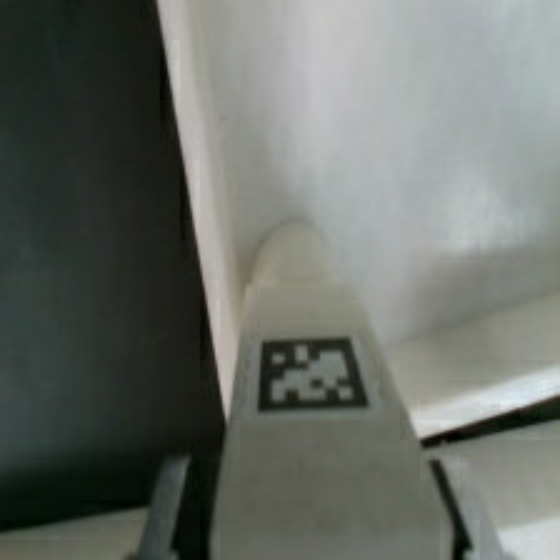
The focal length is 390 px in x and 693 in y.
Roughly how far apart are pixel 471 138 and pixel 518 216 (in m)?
0.027

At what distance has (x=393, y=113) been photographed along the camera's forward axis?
0.135 m

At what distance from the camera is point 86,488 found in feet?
0.538

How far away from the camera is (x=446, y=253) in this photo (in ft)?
0.485

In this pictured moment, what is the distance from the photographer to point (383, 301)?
15.1 cm

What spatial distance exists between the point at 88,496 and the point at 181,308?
64mm

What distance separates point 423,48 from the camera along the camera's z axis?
0.131 m

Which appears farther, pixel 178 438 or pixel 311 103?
pixel 178 438

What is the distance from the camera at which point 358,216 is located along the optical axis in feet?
0.469

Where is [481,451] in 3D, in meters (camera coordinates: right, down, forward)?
(0.081, 0.041, 0.163)

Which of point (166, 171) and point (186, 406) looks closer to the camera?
point (166, 171)

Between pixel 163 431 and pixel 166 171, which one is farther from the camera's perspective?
pixel 163 431

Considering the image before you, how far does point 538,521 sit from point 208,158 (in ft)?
0.451

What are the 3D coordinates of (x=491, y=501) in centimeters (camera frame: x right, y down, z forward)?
(7.8, 4.8, 14.9)

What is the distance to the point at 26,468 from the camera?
16.0 centimetres

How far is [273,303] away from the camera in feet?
0.324

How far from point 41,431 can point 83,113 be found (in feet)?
0.249

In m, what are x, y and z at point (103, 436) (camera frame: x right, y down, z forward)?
(-0.072, 0.036, 0.159)

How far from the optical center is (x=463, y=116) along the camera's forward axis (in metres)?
0.137

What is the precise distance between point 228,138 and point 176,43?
35mm

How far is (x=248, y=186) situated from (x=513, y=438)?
0.124 metres
